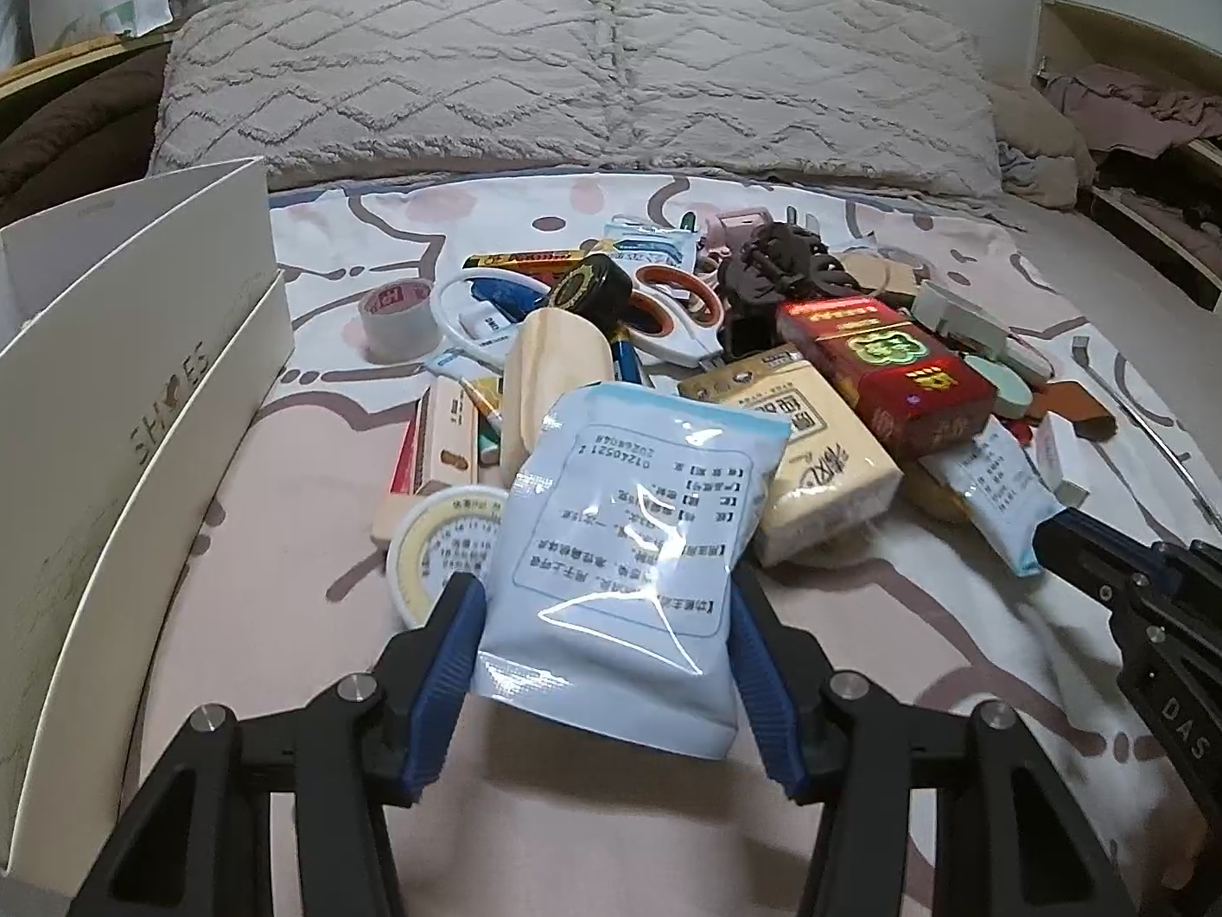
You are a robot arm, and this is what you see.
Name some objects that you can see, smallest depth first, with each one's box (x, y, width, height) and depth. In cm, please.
tape roll: [386, 485, 121, 143], 15.1 cm
red box: [777, 297, 219, 161], 15.9 cm
black tape measure: [546, 253, 87, 81], 22.9 cm
tape roll: [359, 278, 81, 86], 25.2 cm
orange handled scissors: [624, 264, 101, 104], 25.4 cm

